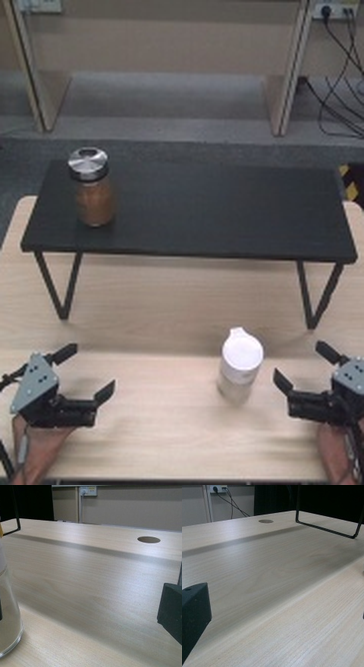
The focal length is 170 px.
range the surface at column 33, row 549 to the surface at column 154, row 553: 28.8 centimetres.
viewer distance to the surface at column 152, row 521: 155.6 centimetres.
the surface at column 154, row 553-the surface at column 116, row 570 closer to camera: The surface at column 116, row 570.
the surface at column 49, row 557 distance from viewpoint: 37.0 centimetres.
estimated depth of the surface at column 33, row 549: 40.8 centimetres.
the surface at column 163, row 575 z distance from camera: 31.7 centimetres.
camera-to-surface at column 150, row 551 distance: 40.8 centimetres.
